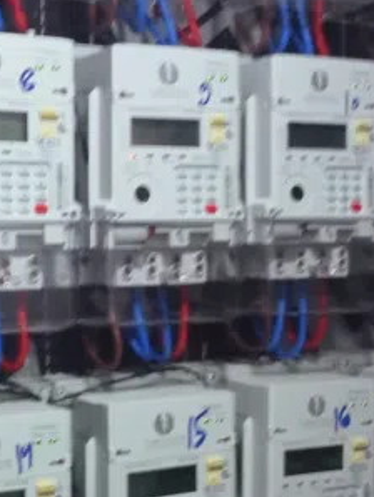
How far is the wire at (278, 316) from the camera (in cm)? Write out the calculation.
Edge pixels: (285, 286), (272, 354)
True size ≈ 6.6 cm
Size in pixels = √((285 − 272)² + (354 − 286)²) = 69 px
Focal length ≈ 1150 px
Distance = focal length × true size ÷ size in pixels = 1150 × 6.6 ÷ 69 = 110.0 cm
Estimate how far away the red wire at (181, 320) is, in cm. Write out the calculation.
Edge pixels: (187, 289), (178, 360)
True size ≈ 5.9 cm
Size in pixels = √((187 − 178)² + (360 − 289)²) = 72 px
Distance = focal length × true size ÷ size in pixels = 1150 × 5.9 ÷ 72 = 94.2 cm
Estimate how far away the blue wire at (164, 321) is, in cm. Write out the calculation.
Edge pixels: (163, 289), (163, 362)
True size ≈ 6.1 cm
Size in pixels = 362 − 289 = 73 px
Distance = focal length × true size ÷ size in pixels = 1150 × 6.1 ÷ 73 = 96.1 cm
